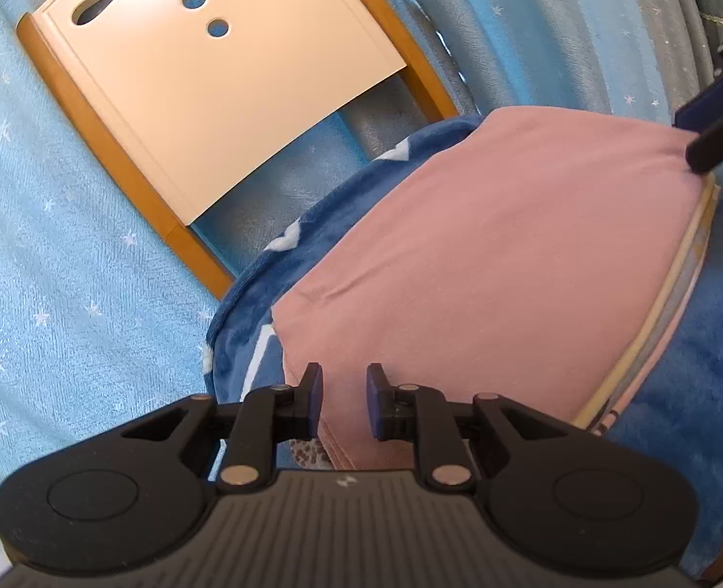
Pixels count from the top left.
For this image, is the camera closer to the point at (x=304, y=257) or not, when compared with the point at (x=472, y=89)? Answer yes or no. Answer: Yes
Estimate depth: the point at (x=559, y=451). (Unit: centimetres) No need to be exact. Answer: Approximately 6 cm.
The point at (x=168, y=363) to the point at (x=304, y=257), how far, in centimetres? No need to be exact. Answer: Approximately 18 cm.
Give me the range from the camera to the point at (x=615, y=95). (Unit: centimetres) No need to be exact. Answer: It's roughly 41 cm from the lens.
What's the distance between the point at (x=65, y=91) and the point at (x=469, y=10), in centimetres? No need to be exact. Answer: Around 51 cm.
